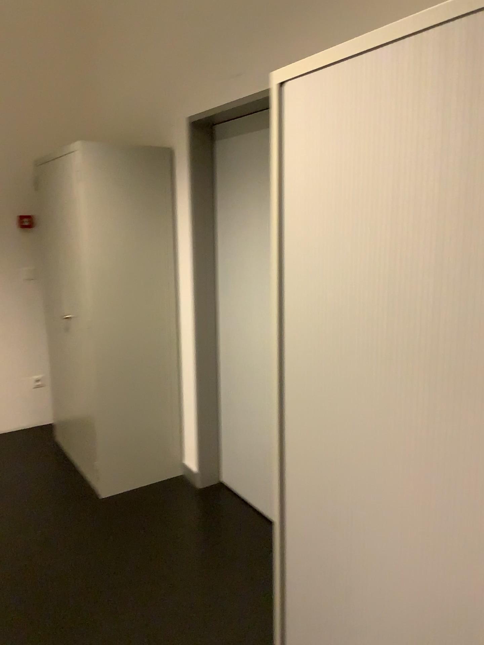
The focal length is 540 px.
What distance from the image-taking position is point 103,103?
12.3 feet

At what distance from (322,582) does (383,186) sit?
3.58ft

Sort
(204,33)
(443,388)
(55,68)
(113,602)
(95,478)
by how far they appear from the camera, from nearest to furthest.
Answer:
(443,388) < (113,602) < (204,33) < (95,478) < (55,68)

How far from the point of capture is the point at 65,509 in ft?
9.24

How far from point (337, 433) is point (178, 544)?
1463mm

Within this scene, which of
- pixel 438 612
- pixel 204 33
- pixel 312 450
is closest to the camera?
pixel 438 612

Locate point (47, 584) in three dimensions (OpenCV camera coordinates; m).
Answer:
(-0.80, 1.12, 2.23)

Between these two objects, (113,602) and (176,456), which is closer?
(113,602)

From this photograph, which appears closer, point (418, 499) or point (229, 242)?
point (418, 499)

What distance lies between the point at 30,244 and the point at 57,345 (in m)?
0.81

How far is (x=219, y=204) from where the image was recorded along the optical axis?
2816 mm

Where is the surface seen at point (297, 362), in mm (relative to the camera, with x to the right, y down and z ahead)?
(158, 133, 1502)

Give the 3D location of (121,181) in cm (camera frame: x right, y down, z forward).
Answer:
(-62, -70, 279)

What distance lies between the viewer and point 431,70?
1039 millimetres

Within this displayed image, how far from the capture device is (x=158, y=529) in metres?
2.64

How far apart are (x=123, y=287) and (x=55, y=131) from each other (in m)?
1.66

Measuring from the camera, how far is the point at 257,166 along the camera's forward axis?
98.0 inches

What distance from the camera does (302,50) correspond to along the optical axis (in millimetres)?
1965

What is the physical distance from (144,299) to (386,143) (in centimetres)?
201

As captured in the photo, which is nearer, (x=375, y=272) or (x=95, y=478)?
(x=375, y=272)

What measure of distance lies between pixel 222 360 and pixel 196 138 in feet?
3.91

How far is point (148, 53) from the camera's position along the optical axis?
10.1ft

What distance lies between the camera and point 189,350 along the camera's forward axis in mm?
3018
